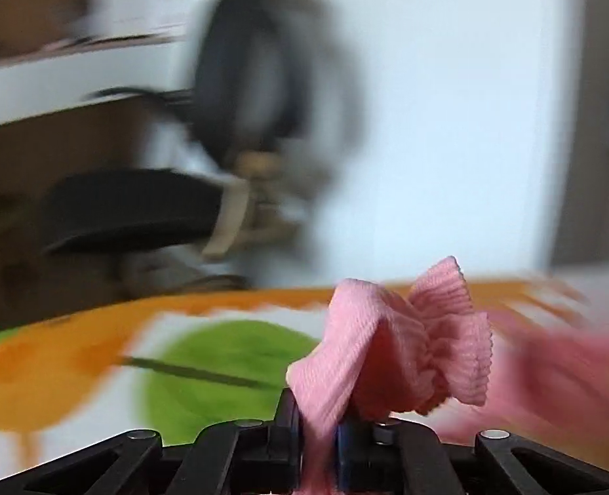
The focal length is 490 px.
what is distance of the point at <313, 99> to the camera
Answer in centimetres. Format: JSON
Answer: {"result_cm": 102.4}
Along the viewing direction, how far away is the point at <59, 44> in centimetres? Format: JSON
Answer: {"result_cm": 152.3}
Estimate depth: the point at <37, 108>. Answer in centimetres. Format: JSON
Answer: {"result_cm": 113.7}
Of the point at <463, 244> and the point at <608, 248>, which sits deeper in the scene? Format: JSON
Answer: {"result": "point at <608, 248>"}
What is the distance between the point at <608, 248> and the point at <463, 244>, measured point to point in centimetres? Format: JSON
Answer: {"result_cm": 51.7}
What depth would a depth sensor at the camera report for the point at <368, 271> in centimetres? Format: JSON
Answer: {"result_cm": 105.0}
